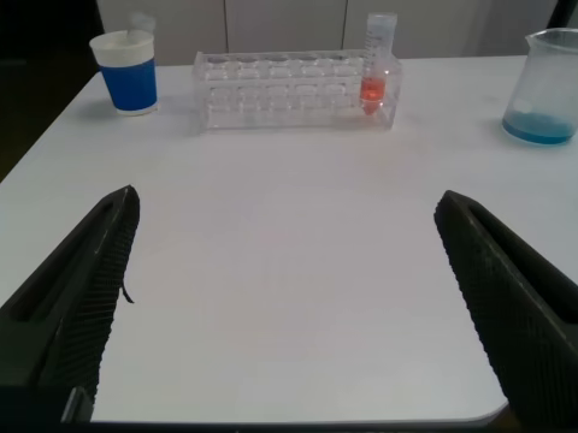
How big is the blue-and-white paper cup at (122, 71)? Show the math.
Actual size ≈ 10.7 cm
Opposite edges: (121, 32), (125, 114)
Size in pixels = √((125 - 121)² + (114 - 32)²) = 82 px
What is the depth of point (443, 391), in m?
0.227
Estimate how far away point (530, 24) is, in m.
1.160
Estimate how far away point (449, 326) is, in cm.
26.1
